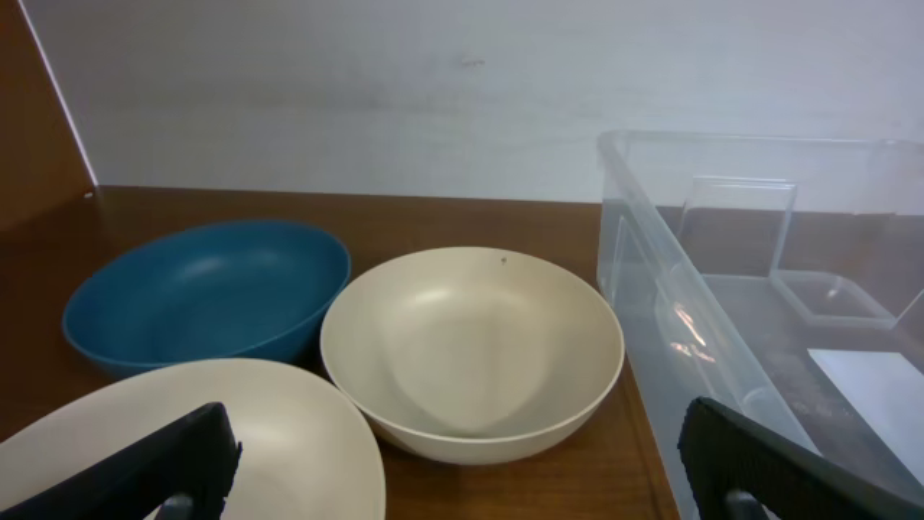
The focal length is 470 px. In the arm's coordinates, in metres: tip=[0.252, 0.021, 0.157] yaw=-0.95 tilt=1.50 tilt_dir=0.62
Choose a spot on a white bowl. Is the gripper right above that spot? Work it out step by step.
White bowl: at (472, 348)
Spot straight below the gripper: below the picture
Error right in the picture ≈ 0.012 m
Error up in the picture ≈ 0.216 m
Picture right, in the arm's axes = (cos(yaw), sin(yaw)) = (cos(-0.95), sin(-0.95)) = (0.582, -0.813)
Picture up, in the arm's axes = (-sin(yaw), cos(yaw)) = (0.813, 0.582)
Move = error right · picture right + error up · picture up = 0.012 · (0.582, -0.813) + 0.216 · (0.813, 0.582) = (0.183, 0.116) m
New position = tip + move = (0.252, 0.021) + (0.183, 0.116) = (0.435, 0.137) m
Distance to move = √(0.183² + 0.116²) = 0.217 m
Lined up (within 0.02 m)? 0.217 ≥ 0.02, so no
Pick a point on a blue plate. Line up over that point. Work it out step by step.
Blue plate: at (223, 291)
Spot straight below the gripper: below the picture
Error right in the picture ≈ -0.216 m
Error up in the picture ≈ 0.291 m
Picture right, in the arm's axes = (cos(yaw), sin(yaw)) = (cos(-0.95), sin(-0.95)) = (0.582, -0.813)
Picture up, in the arm's axes = (-sin(yaw), cos(yaw)) = (0.813, 0.582)
Move = error right · picture right + error up · picture up = -0.216 · (0.582, -0.813) + 0.291 · (0.813, 0.582) = (0.111, 0.345) m
New position = tip + move = (0.252, 0.021) + (0.111, 0.345) = (0.363, 0.366) m
Distance to move = √(0.111² + 0.345²) = 0.362 m
Lined up before moving (within 0.02 m)? 0.362 ≥ 0.02, so no
